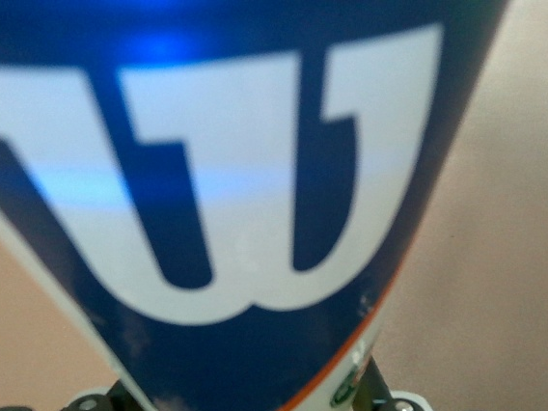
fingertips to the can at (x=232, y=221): 12.1 cm
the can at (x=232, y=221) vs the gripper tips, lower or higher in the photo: higher
